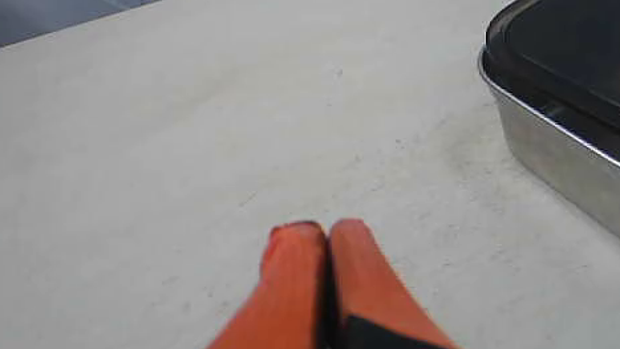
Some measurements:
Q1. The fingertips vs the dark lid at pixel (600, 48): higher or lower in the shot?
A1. lower

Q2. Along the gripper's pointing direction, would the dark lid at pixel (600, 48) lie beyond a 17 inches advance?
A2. no

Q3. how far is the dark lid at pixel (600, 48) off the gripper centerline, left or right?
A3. right by 13.1 centimeters

